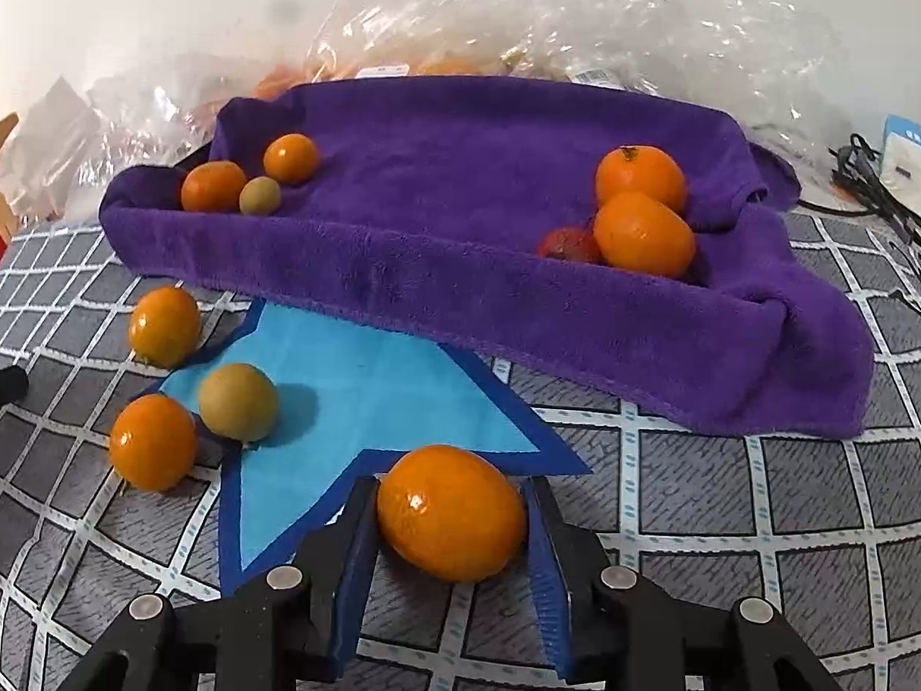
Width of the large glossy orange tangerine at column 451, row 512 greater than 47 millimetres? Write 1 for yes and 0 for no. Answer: 0
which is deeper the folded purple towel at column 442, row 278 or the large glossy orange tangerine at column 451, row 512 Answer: the folded purple towel
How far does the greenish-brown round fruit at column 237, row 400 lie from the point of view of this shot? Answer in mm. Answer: 134 millimetres
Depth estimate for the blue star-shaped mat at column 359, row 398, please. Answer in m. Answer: 0.154 metres
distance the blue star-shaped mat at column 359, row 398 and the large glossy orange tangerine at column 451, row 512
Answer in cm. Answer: 6.6 centimetres
